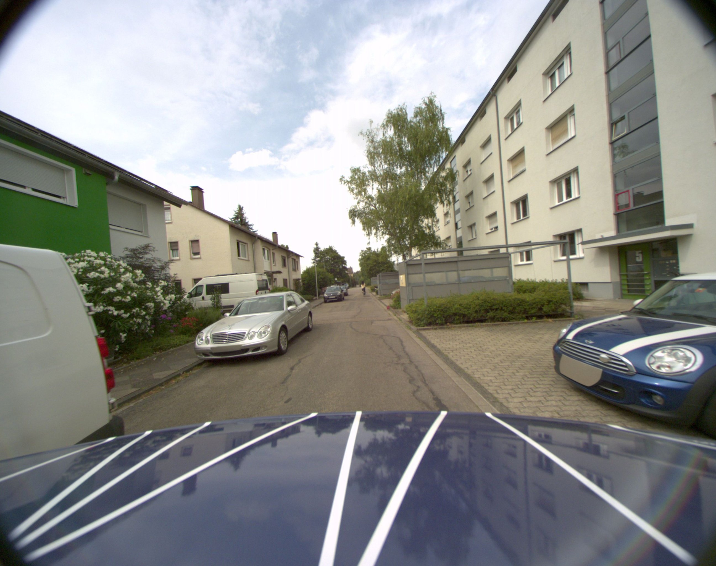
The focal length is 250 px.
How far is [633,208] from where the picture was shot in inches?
404

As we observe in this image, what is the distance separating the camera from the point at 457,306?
760cm

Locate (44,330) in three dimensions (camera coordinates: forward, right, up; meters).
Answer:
(1.55, -1.95, -0.27)

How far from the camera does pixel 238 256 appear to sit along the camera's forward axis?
21.2 metres

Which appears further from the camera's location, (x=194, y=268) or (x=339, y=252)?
(x=339, y=252)

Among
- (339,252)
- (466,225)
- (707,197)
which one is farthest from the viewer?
(339,252)

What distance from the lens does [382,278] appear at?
26.9 m

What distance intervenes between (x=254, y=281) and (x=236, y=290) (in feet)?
4.08

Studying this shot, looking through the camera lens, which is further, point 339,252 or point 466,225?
point 339,252

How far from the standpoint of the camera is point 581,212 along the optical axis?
11309mm

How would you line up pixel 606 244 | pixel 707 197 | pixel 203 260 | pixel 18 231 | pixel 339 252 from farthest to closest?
pixel 339 252
pixel 203 260
pixel 606 244
pixel 707 197
pixel 18 231

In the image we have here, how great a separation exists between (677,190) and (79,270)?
1592 centimetres

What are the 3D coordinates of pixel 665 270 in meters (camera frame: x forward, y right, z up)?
(8.69, 10.56, 0.51)

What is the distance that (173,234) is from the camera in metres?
17.9

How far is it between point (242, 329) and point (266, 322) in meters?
0.55

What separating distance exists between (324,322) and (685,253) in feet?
40.7

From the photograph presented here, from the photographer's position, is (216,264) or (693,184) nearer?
(693,184)

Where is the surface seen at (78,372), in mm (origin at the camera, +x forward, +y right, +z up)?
(1675, -1871, -580)

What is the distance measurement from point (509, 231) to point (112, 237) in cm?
2062

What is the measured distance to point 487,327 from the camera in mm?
7446

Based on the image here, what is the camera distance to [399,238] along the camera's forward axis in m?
20.4

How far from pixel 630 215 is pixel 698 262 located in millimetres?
3525

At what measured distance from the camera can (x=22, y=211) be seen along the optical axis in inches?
251
